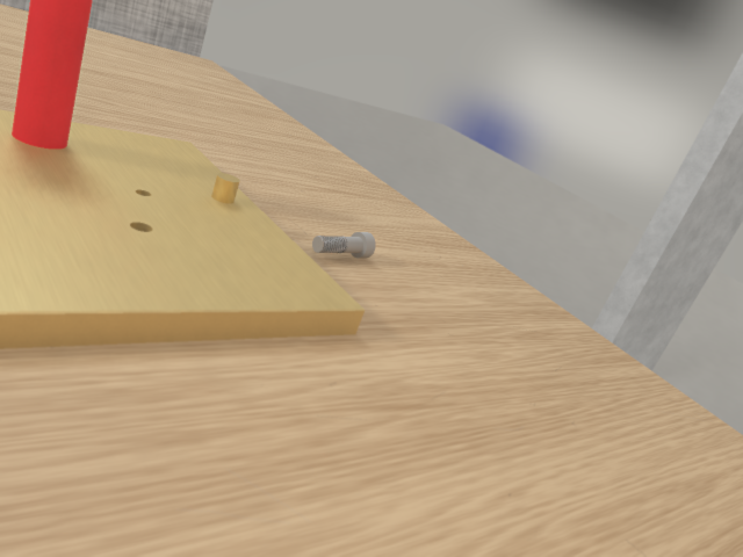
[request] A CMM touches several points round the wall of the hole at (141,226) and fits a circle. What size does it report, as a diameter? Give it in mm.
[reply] 8
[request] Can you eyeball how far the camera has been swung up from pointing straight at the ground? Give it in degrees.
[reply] 69
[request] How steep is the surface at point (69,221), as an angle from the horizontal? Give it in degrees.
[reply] 0
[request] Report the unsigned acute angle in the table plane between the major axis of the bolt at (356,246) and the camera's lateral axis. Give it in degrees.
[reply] 42
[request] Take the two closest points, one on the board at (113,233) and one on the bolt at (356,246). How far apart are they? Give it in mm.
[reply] 18
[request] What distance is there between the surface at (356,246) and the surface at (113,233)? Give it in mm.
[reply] 116
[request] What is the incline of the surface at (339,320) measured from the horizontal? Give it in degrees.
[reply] 90
